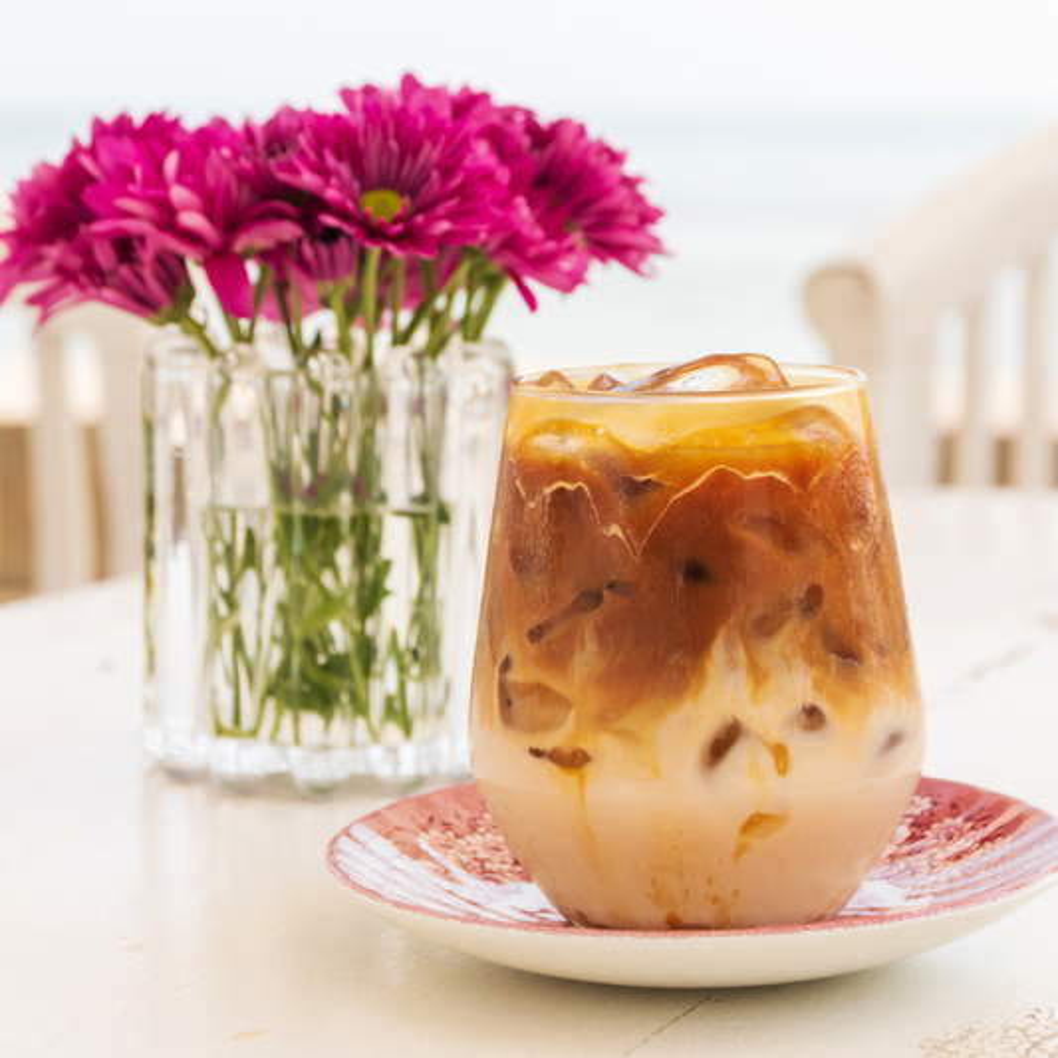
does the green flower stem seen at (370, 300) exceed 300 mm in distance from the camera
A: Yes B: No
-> A: Yes
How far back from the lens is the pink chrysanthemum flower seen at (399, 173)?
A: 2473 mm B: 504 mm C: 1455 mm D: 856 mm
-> B: 504 mm
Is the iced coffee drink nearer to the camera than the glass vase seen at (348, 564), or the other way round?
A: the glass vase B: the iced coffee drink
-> B: the iced coffee drink
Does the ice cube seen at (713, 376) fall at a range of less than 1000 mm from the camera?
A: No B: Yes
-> B: Yes
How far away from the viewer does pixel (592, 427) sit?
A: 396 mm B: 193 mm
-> A: 396 mm
